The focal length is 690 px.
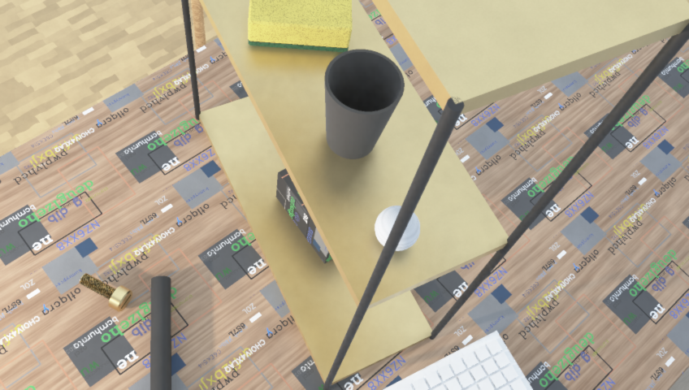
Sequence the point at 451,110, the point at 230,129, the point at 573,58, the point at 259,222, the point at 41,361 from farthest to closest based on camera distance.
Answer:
the point at 230,129, the point at 259,222, the point at 41,361, the point at 573,58, the point at 451,110

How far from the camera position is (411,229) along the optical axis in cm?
58.7

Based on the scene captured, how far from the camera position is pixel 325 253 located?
2.950 feet

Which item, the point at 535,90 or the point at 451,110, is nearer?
the point at 451,110

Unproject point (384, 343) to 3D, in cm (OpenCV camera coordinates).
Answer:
(5.2, 19.1, 88.5)

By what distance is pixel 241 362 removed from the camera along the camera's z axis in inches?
34.04

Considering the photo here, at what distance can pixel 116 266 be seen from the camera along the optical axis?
0.902 metres

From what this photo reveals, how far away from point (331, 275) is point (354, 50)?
39.7 cm

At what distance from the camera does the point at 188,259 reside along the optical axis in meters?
0.919

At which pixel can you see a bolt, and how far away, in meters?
(108, 292), 0.864 meters

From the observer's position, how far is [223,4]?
0.723 meters

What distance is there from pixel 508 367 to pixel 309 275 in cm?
28.4

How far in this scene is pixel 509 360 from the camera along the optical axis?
89.4 cm

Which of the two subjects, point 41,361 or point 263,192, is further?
point 263,192

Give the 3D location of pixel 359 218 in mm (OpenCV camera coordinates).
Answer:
(14, 22, 626)

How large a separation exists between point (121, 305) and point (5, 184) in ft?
0.822

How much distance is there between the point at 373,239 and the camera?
2.028ft

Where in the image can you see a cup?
(361, 92)

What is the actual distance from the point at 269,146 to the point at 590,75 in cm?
55.9
